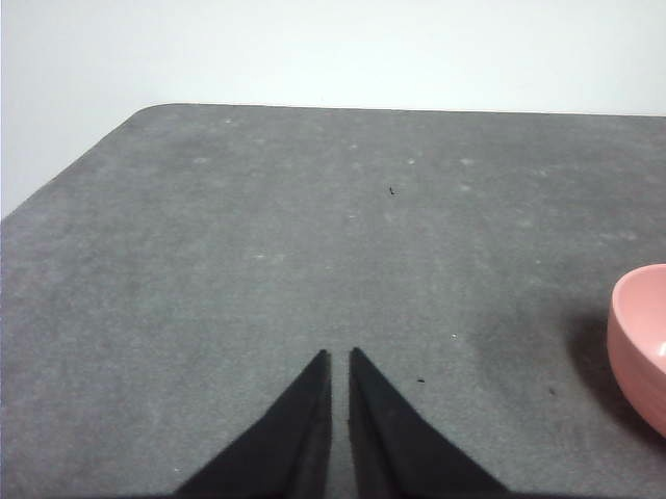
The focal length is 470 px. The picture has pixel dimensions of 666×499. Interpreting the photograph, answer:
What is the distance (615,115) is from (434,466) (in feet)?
2.615

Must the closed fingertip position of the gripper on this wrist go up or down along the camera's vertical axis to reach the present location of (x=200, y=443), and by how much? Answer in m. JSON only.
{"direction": "down", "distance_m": 0.067}

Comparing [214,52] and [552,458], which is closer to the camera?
[552,458]

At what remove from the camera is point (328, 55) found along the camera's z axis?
675mm

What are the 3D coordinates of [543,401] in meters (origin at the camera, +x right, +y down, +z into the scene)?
(0.112, 0.084, 0.263)

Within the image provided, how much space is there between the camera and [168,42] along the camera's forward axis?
2.171 ft

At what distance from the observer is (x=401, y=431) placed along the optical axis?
3.22 inches

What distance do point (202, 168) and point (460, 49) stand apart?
0.404 meters

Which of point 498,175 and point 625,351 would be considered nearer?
point 625,351

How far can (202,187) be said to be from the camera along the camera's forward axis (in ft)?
1.568

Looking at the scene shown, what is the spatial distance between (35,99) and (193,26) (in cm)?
26.3

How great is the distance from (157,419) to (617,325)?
237mm

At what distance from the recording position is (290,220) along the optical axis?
426 mm

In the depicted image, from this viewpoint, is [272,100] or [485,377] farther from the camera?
[272,100]

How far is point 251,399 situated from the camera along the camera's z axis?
0.259 metres

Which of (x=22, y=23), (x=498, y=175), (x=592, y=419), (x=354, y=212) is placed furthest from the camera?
(x=22, y=23)

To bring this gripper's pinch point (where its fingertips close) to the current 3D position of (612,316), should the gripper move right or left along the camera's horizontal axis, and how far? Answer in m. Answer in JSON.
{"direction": "right", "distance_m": 0.137}

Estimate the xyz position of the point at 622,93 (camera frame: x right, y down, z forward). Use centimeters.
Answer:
(41.8, -23.4, 70.5)

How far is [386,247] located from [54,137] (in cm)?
60.6

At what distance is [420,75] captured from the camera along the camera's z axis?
27.13 inches

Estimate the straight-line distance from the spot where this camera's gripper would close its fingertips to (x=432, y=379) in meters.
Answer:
0.166

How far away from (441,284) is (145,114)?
52.3 cm

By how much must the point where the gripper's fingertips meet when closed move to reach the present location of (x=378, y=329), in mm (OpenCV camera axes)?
(23, 22, 185)

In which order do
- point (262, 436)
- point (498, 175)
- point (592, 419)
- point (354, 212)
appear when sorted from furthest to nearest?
point (498, 175) → point (354, 212) → point (592, 419) → point (262, 436)

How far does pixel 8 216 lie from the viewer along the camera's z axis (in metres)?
0.420

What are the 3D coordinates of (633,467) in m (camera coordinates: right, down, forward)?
(0.143, 0.106, 0.231)

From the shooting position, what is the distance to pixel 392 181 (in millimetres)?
504
